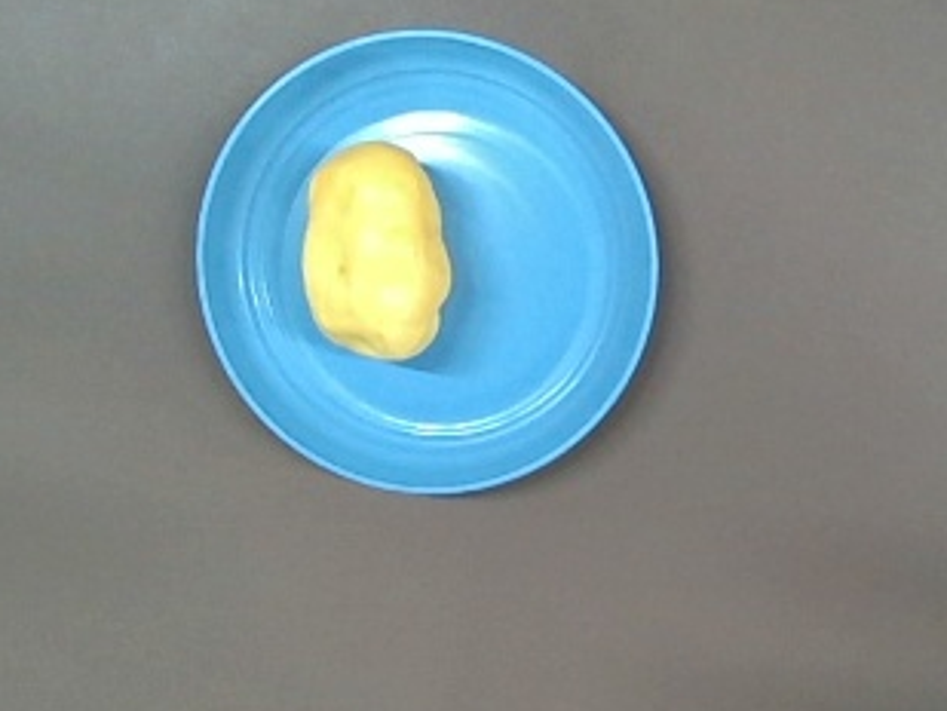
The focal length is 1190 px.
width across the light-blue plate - 20.0 cm.
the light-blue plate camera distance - 52.3 cm.
